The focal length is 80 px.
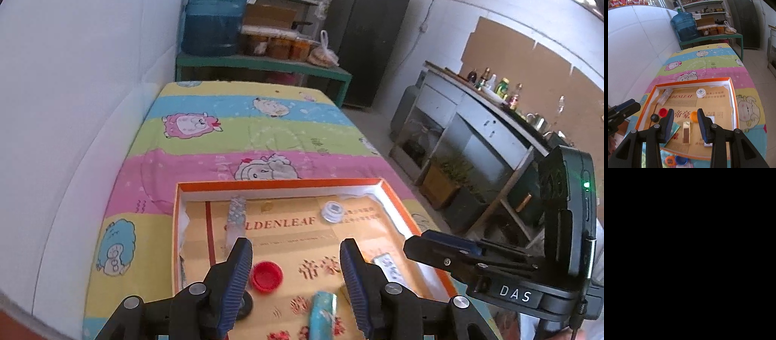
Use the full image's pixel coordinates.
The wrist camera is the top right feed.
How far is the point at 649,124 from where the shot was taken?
0.218 metres

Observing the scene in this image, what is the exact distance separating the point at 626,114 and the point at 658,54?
0.520 m

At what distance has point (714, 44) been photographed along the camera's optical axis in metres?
0.581

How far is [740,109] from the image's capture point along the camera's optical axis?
7.28 inches

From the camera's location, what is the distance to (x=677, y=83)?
293 millimetres

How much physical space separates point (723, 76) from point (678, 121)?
23.0cm

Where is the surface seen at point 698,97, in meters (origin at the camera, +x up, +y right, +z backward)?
(-0.044, 0.021, -0.249)

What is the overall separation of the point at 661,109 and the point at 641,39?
43.5 cm

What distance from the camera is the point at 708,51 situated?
50.3cm

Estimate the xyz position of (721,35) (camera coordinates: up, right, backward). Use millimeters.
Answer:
(597, 362, -780)

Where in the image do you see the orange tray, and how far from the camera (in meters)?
[733, 93], 0.201 meters

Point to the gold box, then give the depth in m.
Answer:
(686,133), 0.162 m

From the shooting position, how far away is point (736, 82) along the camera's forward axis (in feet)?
0.839

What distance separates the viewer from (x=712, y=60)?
0.404m

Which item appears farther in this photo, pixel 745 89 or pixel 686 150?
pixel 745 89

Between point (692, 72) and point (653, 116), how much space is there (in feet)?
0.817

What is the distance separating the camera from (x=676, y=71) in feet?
1.381

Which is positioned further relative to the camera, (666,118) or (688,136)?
(688,136)
